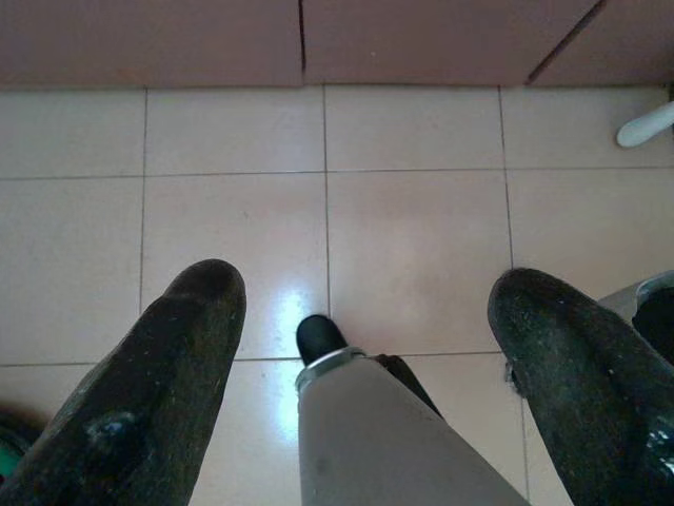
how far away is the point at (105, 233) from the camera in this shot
Somewhere near 670 millimeters.

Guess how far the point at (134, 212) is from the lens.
About 674 millimeters from the camera.

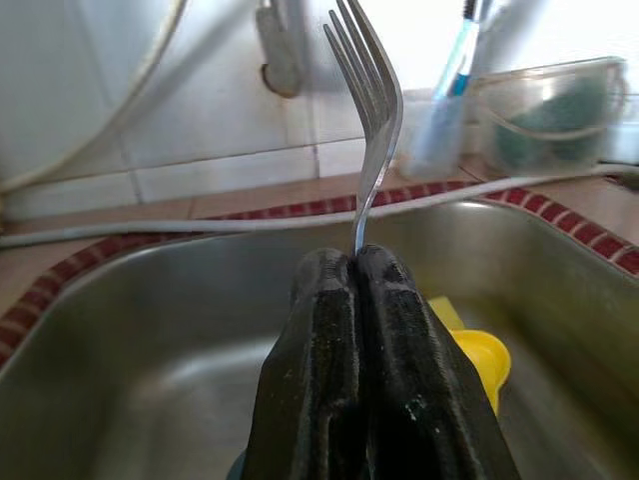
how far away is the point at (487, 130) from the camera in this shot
Somewhere near 367 millimeters.

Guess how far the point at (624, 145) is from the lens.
About 382 millimeters from the camera.

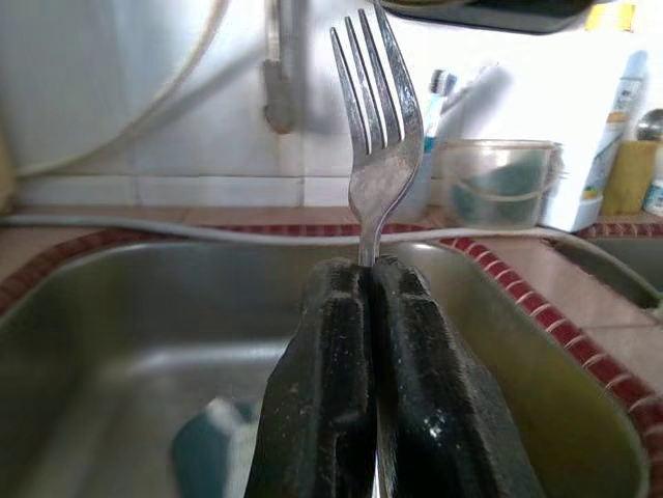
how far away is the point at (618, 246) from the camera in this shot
Somewhere near 501 millimeters.

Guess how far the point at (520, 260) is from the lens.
About 399 millimeters from the camera.

